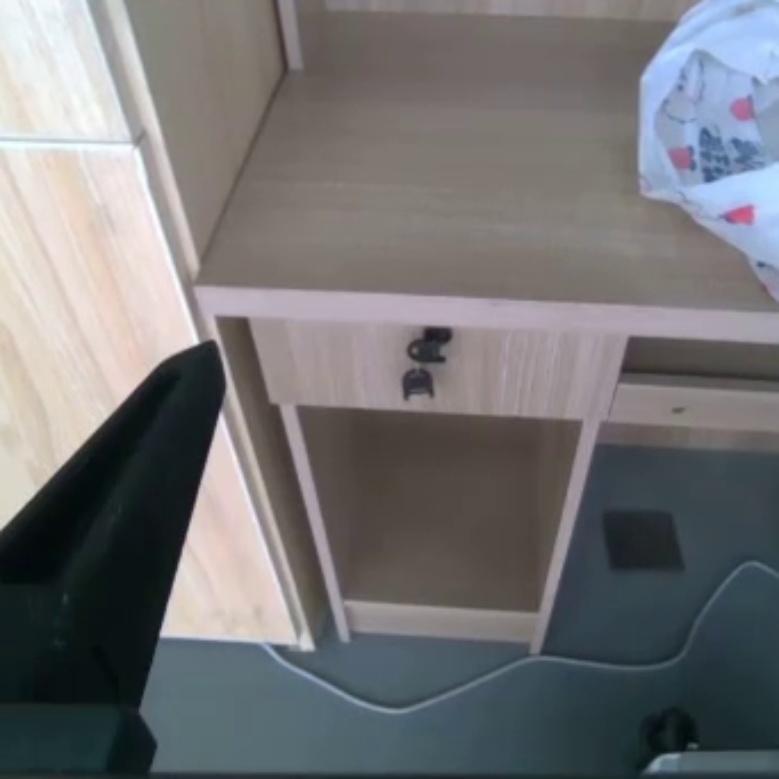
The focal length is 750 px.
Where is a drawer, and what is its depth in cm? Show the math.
Pixel: (335, 365)
Edge pixels: (263, 362), (616, 377)
Apparent size = sqrt((616 - 263)^2 + (377 - 362)^2) = 353 px
True size ≈ 26.8 cm
Distance = focal length * true size / apparent size = 750 * 26.8 / 353 = 56.9 cm
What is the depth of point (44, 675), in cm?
7.3
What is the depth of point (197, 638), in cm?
91.8
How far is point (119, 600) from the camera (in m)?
0.089
